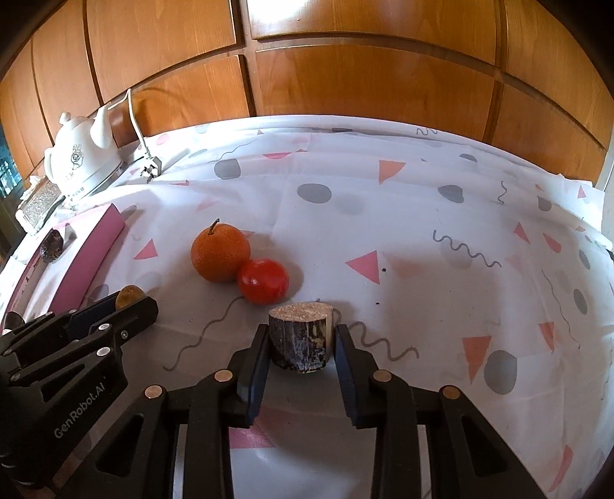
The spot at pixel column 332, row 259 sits 16.2 centimetres from the camera.
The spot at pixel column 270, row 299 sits 13.3 centimetres from the camera.
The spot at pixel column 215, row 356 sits 12.1 centimetres from the camera.
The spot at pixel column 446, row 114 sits 25.1 centimetres from the camera.
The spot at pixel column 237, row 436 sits 9.2 centimetres from the camera.
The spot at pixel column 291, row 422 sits 9.7 centimetres from the camera.
